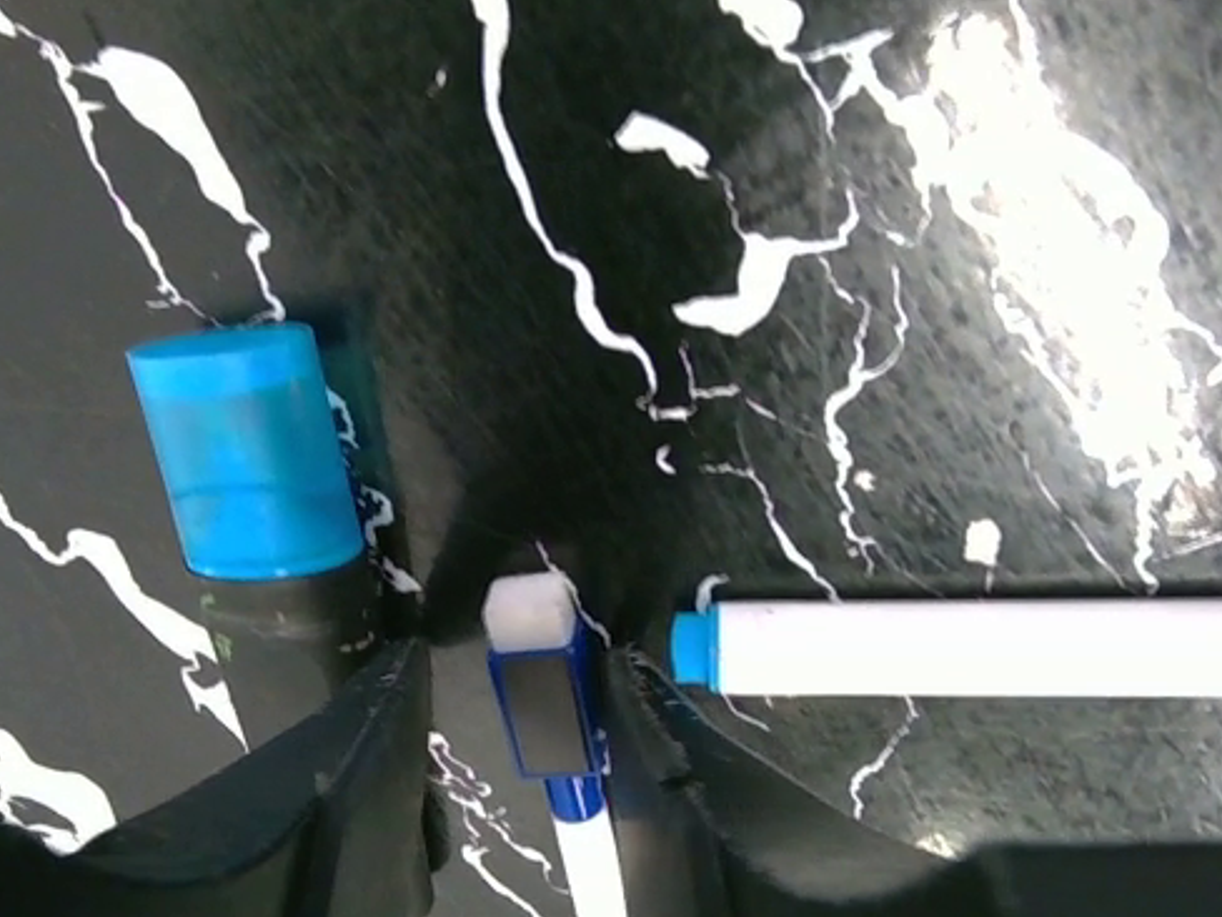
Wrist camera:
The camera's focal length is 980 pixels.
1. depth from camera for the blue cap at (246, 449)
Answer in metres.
0.129 m
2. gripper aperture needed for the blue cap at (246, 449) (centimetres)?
2.6 cm
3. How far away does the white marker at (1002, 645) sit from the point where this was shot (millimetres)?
136 mm
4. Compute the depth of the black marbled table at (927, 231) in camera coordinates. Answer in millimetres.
118 mm
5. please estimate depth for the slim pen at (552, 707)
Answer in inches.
5.6 in
